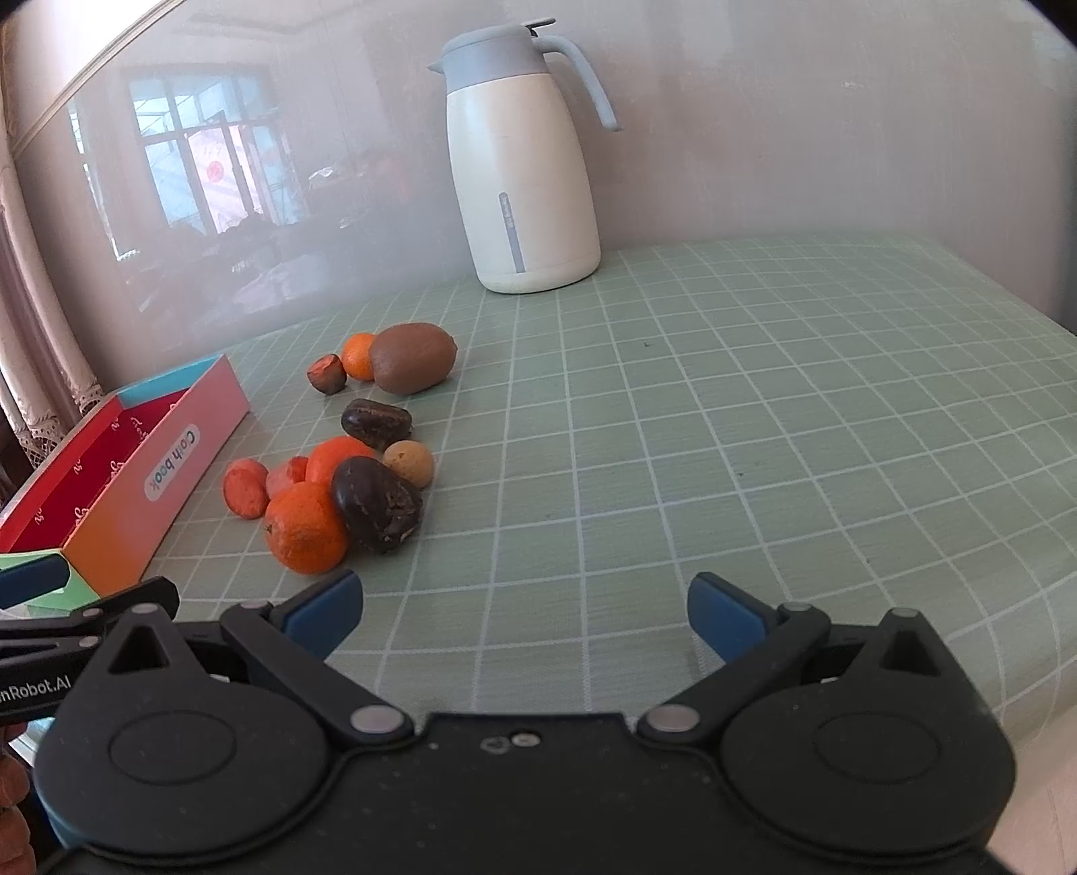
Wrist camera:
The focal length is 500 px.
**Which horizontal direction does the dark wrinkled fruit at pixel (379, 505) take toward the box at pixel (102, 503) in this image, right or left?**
left

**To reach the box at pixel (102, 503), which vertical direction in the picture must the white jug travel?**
down

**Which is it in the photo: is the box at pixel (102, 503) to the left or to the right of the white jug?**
left

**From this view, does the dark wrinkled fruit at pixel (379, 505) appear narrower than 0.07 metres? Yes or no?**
yes

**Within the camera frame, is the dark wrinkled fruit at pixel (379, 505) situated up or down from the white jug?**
down

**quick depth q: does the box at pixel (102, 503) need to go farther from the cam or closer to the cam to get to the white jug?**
farther

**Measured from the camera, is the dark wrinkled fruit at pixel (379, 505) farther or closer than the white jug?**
closer

